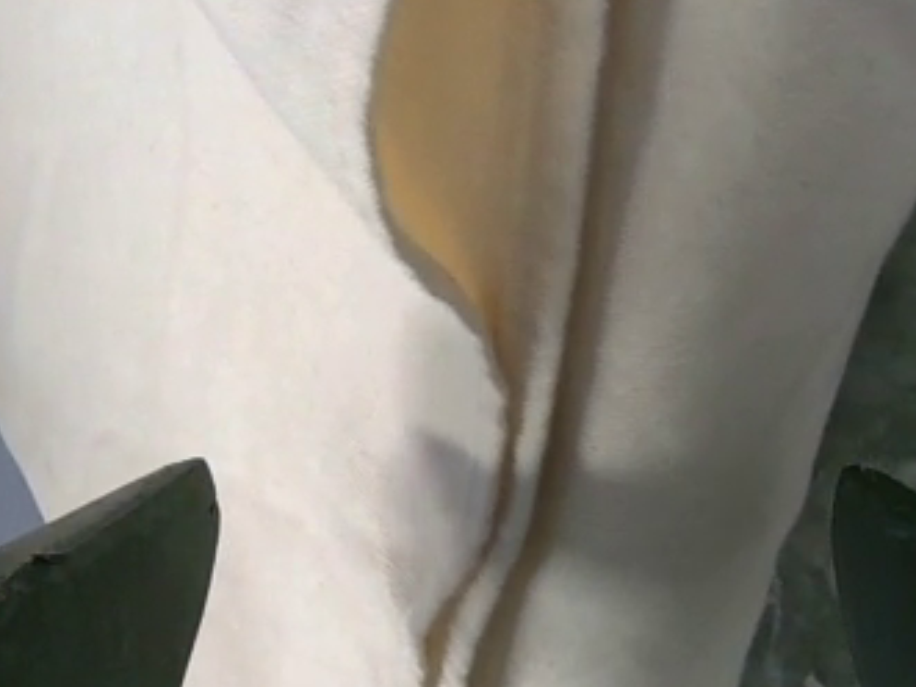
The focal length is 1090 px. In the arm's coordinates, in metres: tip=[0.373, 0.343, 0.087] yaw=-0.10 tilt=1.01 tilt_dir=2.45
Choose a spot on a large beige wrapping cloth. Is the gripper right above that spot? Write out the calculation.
Large beige wrapping cloth: pixel (435, 98)
Going straight down, the gripper lands at: (521, 492)
Offset right in the image ≈ 0.018 m (measured parallel to the ground, though from here the point appears left of the landing spot)
Offset up in the image ≈ 0.057 m
Image right, in the arm's axes = (cos(yaw), sin(yaw)) = (cos(-0.10), sin(-0.10)) = (0.995, -0.100)
Image up, in the arm's axes = (-sin(yaw), cos(yaw)) = (0.100, 0.995)
Move = offset right * image right + offset up * image up = 0.018 * (0.995, -0.100) + 0.057 * (0.100, 0.995) = (0.024, 0.055) m
Target = tip + move = (0.373, 0.343) + (0.024, 0.055) = (0.397, 0.398) m
Length of the move = sqrt(0.024^2 + 0.055^2) = 0.060 m
Lined up (within 0.02 m)? 0.060 >= 0.02, so no
